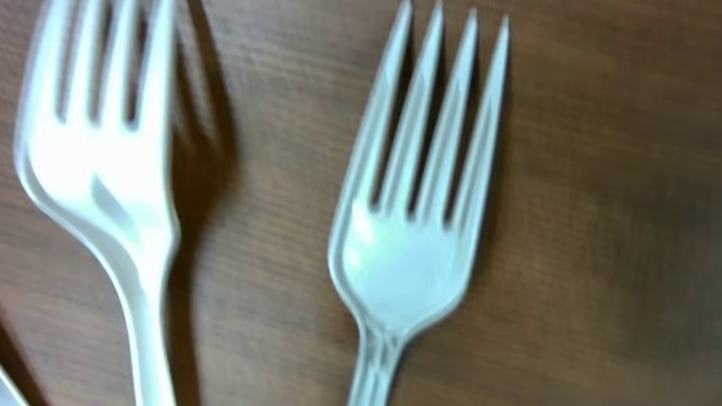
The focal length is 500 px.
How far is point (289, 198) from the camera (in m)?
0.11
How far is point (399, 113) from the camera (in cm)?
9.6
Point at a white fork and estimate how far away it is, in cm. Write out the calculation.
Position in the image: (399, 249)
Opposite edges: (329, 265), (464, 292)
Span in the image = sqrt((464 - 329)**2 + (292 - 265)**2) = 138 px
Physical span ~ 2.7 cm
Distance from the camera = focal length * physical span / span in the image = 500 * 2.7 / 138 = 9.8 cm
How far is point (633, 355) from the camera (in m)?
0.12
